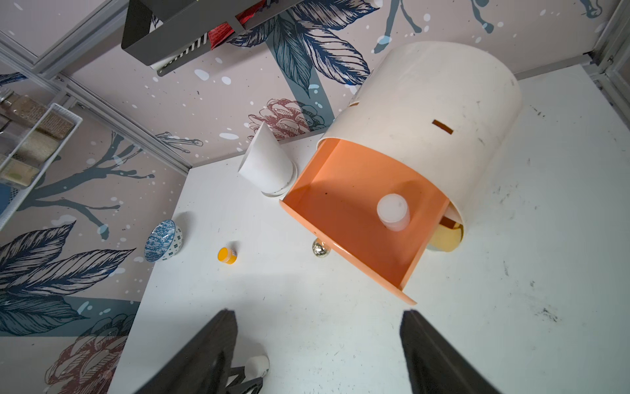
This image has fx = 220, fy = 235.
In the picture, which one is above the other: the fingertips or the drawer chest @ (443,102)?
In the picture, the drawer chest @ (443,102) is above the fingertips.

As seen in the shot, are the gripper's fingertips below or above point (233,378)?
The gripper's fingertips appear above point (233,378) in the shot.

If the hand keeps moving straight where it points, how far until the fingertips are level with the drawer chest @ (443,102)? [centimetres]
Approximately 19.3 centimetres.

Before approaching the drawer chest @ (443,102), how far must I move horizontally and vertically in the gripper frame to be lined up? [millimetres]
Move 135 millimetres to the right and 64 millimetres up.

